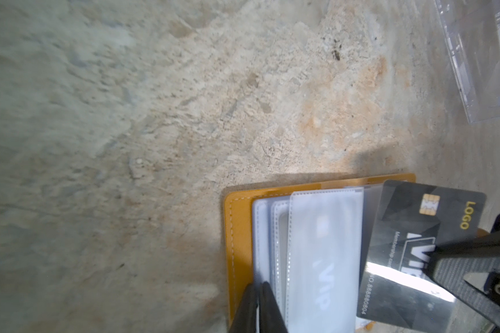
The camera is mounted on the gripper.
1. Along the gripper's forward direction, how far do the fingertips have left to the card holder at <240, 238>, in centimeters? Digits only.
0.6
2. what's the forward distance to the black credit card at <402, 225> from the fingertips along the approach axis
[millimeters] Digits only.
31
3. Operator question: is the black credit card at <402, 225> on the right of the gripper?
Yes
